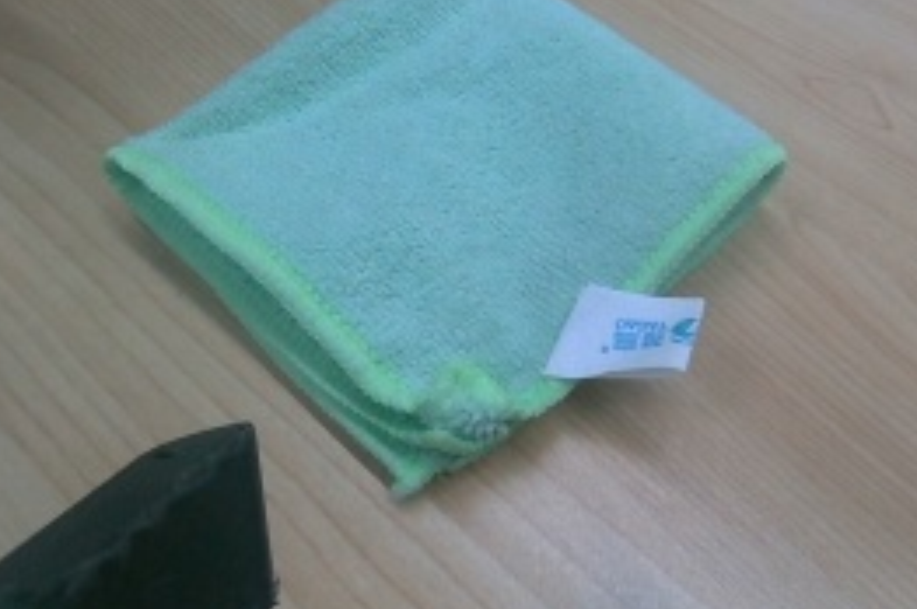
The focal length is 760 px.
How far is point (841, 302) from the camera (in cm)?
19.5
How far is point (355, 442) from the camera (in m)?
0.173
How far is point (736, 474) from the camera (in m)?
0.171
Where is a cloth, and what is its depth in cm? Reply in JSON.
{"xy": [432, 215], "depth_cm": 17.6}
